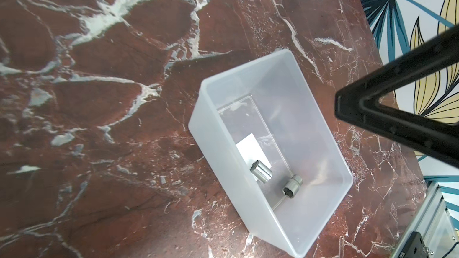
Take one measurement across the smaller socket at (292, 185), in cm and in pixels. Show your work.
Physical span ≈ 2.8 cm
Edge pixels: (286, 195), (299, 175)
Apparent span = √((299 − 286)² + (195 − 175)²) = 24 px
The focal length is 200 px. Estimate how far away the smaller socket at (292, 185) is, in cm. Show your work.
Depth = focal length × physical span / apparent span = 200 × 2.8 / 24 = 23.3 cm
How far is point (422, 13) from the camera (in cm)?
45.9
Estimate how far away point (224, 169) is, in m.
0.176
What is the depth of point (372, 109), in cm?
10.6
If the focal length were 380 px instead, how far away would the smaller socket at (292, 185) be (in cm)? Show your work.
Depth = focal length × physical span / apparent span = 380 × 2.8 / 24 = 44.3 cm
